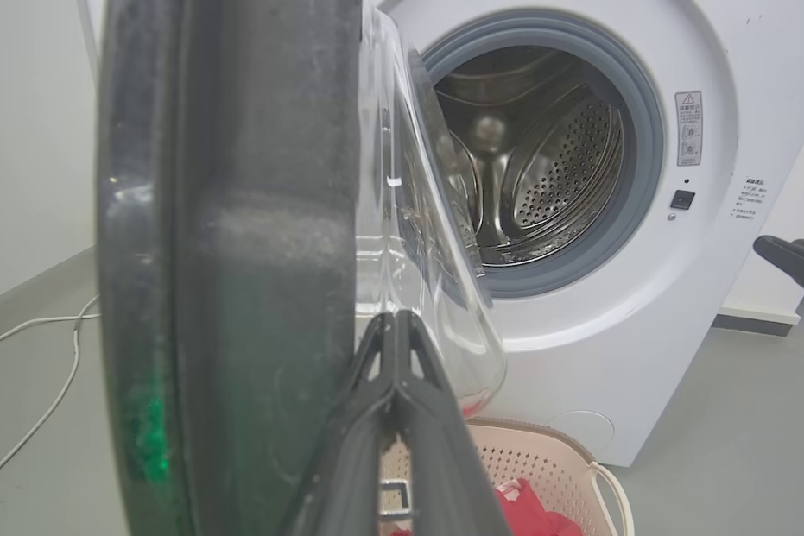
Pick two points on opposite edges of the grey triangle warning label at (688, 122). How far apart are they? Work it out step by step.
Real size ≈ 8.1 cm
Edge pixels: (688, 91), (690, 165)
Size in pixels = √((690 − 688)² + (165 − 91)²) = 74 px
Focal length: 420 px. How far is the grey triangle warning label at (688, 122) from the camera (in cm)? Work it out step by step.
Distance from the camera = focal length × real size ÷ size in pixels = 420 × 8.1 ÷ 74 = 46.0 cm
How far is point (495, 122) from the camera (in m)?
0.845
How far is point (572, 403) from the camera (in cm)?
66.2
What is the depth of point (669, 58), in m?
0.438
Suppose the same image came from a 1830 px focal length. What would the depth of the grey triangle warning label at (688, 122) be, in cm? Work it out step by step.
Distance from the camera = focal length × real size ÷ size in pixels = 1830 × 8.1 ÷ 74 = 200.3 cm
